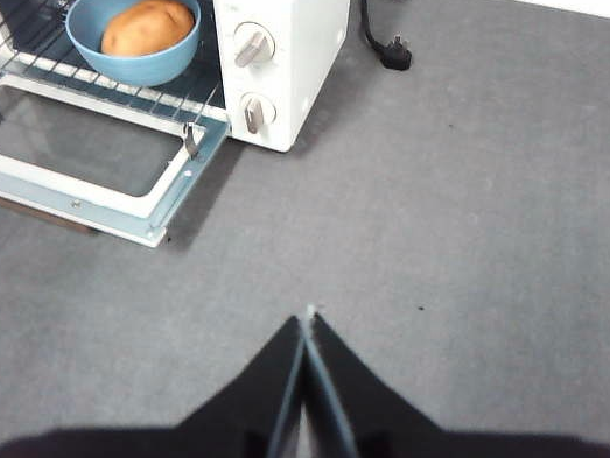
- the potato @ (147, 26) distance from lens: 47.2 cm
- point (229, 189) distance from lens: 54.9 cm
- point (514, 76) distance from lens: 67.0 cm
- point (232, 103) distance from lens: 50.8 cm
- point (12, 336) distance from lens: 45.0 cm
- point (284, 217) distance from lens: 53.3 cm
